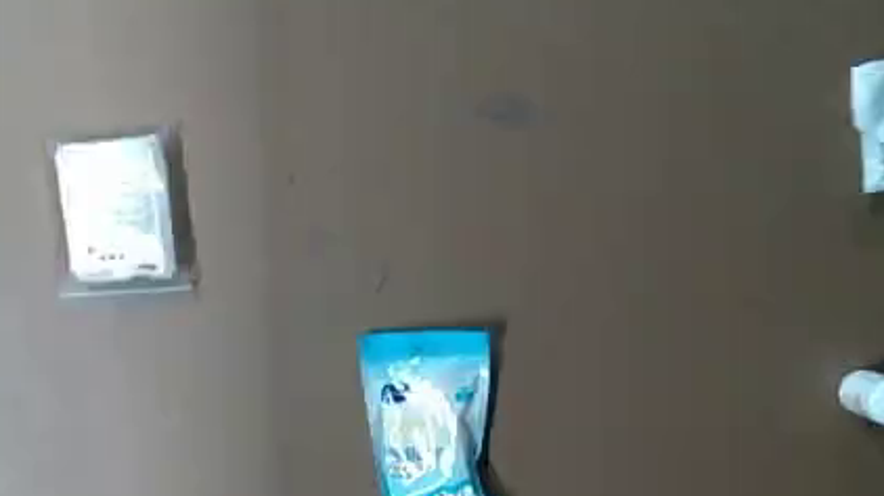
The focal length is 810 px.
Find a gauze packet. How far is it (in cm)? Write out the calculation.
Position in the image: (424, 377)
Edge pixels: (373, 449), (482, 442)
Apparent span = √((482 − 373)² + (449 − 442)²) = 109 px
Real span ≈ 8.0 cm
Distance = focal length × real span / apparent span = 810 × 8.0 / 109 = 59.4 cm
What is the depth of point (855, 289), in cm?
58.6
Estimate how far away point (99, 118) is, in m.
0.576
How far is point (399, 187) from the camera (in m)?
0.580
